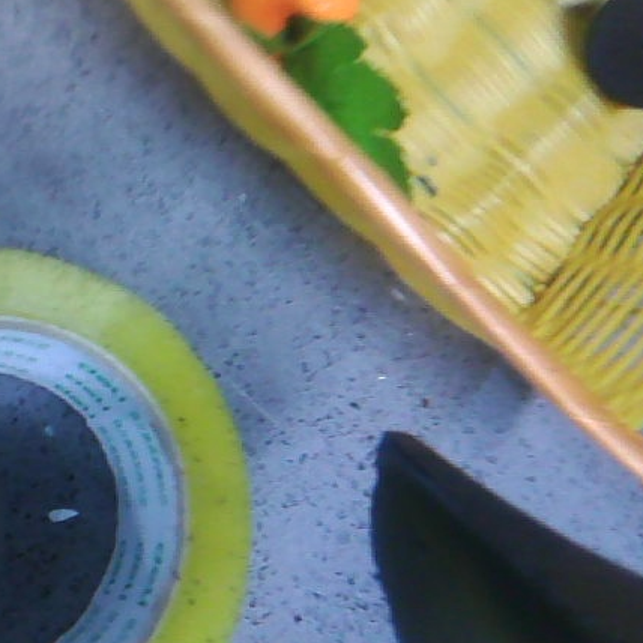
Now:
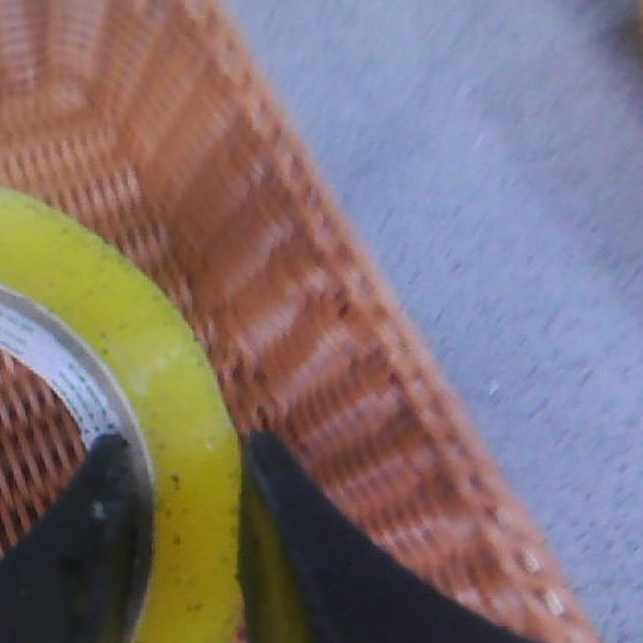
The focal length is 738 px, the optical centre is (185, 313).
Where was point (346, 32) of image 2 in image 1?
out of view
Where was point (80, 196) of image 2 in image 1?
out of view
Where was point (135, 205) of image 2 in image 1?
out of view
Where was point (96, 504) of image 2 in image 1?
on the gripper
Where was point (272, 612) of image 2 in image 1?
on the gripper
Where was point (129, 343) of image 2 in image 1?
moved
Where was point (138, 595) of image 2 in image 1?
on the gripper
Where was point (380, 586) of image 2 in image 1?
on the gripper
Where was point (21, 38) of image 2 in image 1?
out of view
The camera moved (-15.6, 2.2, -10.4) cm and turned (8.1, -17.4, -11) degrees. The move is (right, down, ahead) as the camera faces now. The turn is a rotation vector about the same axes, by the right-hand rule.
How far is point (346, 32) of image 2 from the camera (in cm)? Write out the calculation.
Match in image 1: out of view, so can't triangulate
Depth ≈ 34.8 cm
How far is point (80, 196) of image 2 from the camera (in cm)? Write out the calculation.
Match in image 1: out of view, so can't triangulate
Depth ≈ 28.2 cm
